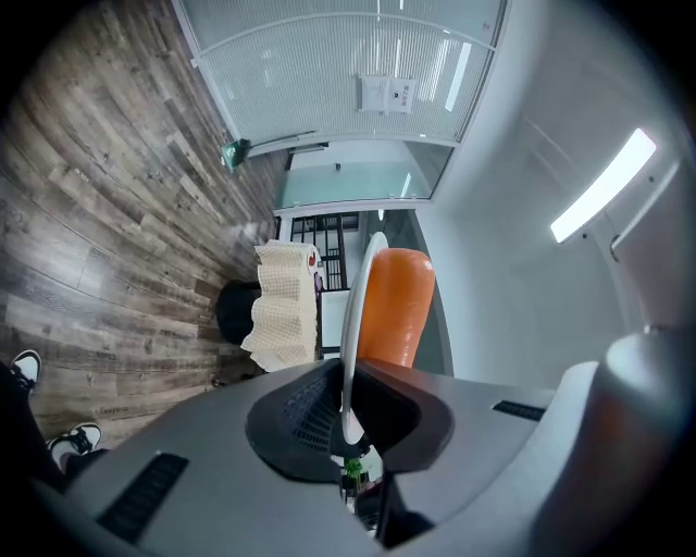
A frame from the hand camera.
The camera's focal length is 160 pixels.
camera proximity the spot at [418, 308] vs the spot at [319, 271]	The spot at [418, 308]
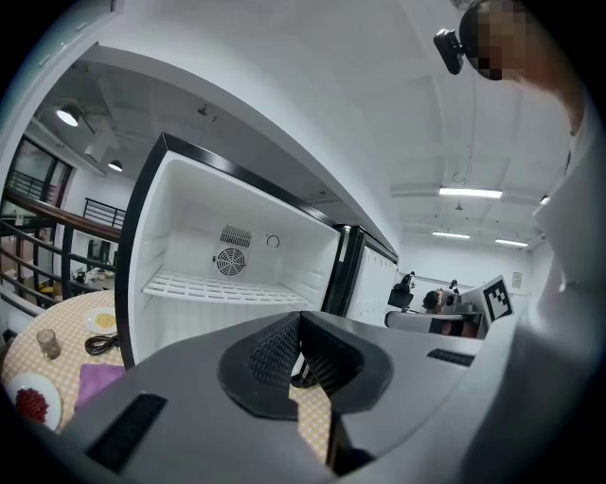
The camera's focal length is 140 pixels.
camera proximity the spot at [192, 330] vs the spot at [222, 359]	The spot at [222, 359]
